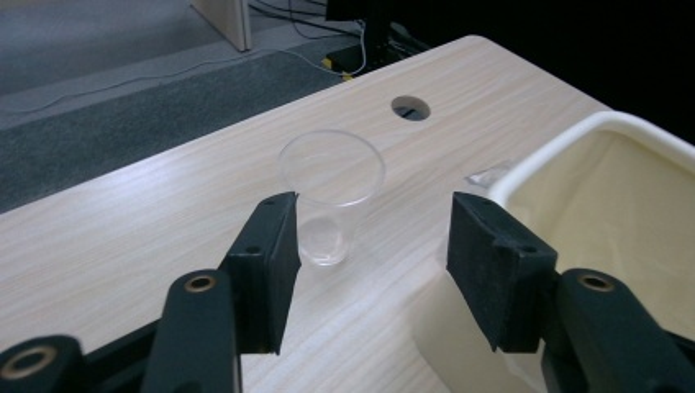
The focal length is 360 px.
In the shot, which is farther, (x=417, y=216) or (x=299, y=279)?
(x=417, y=216)

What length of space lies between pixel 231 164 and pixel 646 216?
33.5 cm

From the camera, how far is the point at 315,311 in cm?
26.8

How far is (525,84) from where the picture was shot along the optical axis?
0.502 meters

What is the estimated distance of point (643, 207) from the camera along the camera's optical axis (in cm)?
23.0

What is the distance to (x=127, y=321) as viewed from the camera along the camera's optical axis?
24.8 cm

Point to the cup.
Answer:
[328, 192]

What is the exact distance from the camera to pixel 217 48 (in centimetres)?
164.3

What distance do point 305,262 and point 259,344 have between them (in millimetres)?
218

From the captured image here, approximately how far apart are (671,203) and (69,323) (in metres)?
0.402

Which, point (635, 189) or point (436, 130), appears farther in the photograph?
point (436, 130)

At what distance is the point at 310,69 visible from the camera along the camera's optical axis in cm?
161.6

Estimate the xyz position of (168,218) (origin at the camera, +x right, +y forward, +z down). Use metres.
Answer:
(-0.154, 0.304, 0.019)

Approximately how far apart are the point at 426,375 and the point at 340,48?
1.740 meters

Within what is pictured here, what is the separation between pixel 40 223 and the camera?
0.946 feet

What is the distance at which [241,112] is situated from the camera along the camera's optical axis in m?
1.388

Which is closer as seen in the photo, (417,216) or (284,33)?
(417,216)

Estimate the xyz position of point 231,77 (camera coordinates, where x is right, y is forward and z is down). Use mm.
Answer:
(-493, 1515, -509)
